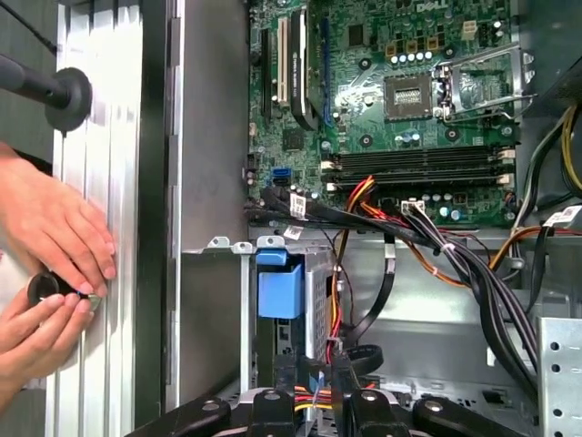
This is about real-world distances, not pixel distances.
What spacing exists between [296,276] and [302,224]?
0.280ft

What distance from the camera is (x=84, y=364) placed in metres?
0.447

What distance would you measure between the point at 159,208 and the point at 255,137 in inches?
7.04

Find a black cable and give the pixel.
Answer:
(384,291)

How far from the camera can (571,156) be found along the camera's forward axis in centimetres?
29.5

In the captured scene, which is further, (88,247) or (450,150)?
(88,247)

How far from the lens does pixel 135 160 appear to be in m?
0.439

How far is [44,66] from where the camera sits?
163.4 centimetres

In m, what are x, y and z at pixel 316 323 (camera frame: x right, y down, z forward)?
(0.018, 0.065, 0.230)

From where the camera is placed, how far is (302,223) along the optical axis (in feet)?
0.961

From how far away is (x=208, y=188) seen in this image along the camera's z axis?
295mm

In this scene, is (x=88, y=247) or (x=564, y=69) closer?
(x=564, y=69)

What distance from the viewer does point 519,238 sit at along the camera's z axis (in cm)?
27.8

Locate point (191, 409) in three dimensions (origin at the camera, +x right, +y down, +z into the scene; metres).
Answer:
(-0.028, 0.054, 0.103)

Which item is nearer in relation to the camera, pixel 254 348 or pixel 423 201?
pixel 254 348

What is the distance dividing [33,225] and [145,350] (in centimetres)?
28.8

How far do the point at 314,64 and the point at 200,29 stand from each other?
0.311 ft

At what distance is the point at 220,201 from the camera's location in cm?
31.4
